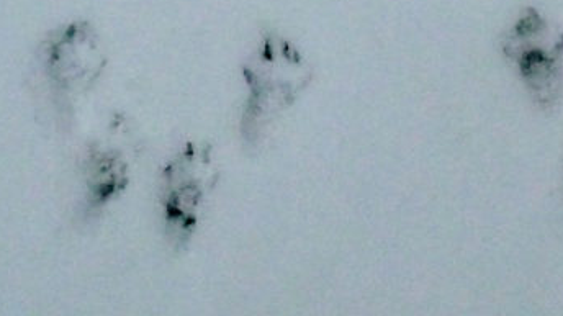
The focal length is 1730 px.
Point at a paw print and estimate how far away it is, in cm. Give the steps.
Location: (272, 81)
Opposite edges: (249, 138), (288, 41)
Size in the image = sqrt((288 - 249)**2 + (138 - 41)**2) = 105 px
Real size ~ 4.6 cm
Distance = focal length * real size / size in the image = 1730 * 4.6 / 105 = 75.8 cm
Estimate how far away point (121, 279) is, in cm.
74.2
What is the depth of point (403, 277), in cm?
74.4
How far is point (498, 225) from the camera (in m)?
0.75
